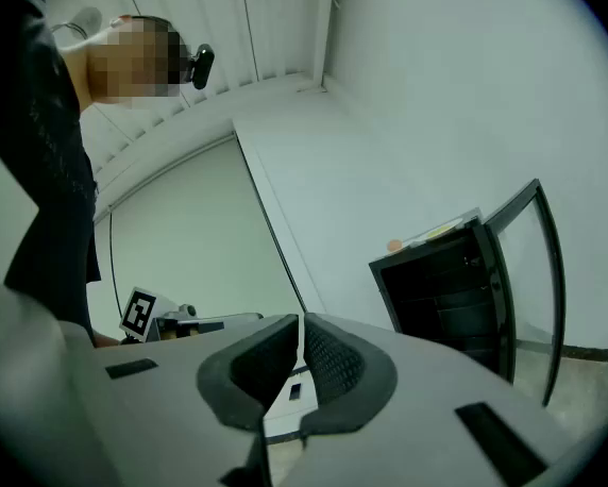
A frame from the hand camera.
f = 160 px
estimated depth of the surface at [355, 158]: 109 centimetres
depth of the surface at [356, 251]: 97 centimetres
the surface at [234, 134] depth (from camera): 130 centimetres
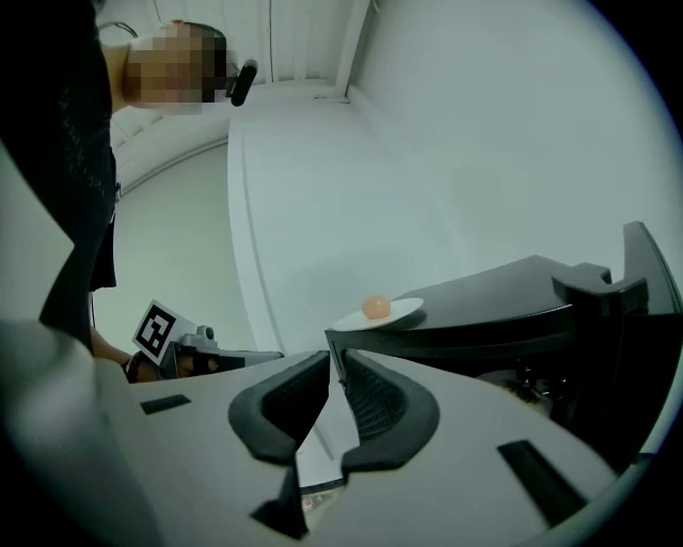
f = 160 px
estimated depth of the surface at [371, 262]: 76 centimetres
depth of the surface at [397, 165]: 89 centimetres
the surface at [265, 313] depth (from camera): 63 centimetres
